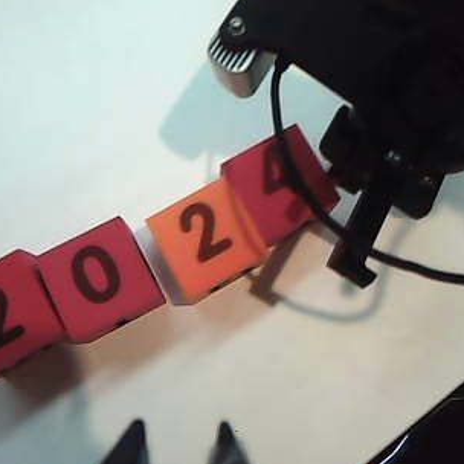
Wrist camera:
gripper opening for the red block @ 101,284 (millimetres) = 52
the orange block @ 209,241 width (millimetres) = 51
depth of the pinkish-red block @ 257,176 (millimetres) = 386
